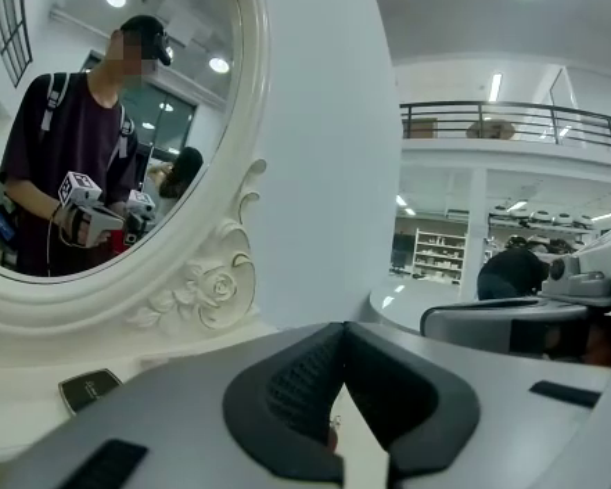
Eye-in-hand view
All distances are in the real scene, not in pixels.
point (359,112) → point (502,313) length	89.9 centimetres
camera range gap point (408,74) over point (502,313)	309.5 centimetres
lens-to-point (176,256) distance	27.8 centimetres
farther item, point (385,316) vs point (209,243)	point (385,316)
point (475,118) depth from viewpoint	262.2 centimetres
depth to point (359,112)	75.4 centimetres
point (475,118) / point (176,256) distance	458.6 centimetres
